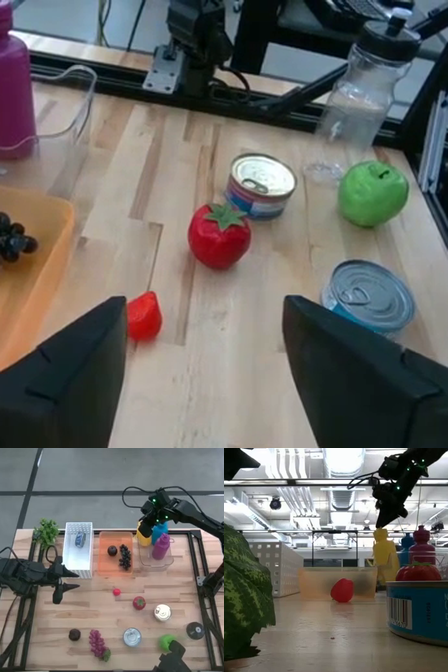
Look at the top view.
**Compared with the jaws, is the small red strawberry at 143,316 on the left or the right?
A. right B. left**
B. left

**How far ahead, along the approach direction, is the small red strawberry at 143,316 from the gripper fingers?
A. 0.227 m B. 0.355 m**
A. 0.227 m

